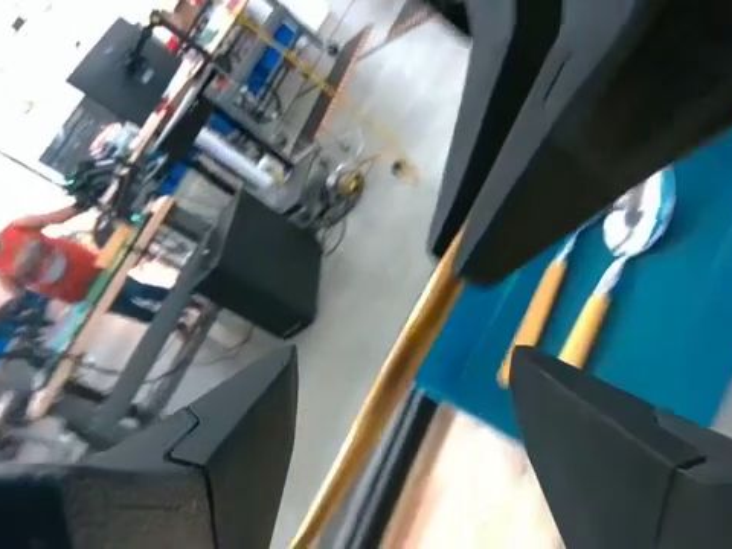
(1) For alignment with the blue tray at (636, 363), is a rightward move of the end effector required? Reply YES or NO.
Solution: YES
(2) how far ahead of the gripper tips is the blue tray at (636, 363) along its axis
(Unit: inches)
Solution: About 6.2 inches, forward only.
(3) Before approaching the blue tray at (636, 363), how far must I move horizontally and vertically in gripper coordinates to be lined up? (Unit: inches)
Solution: Go 5.9 inches to the right and 3.5 inches down.
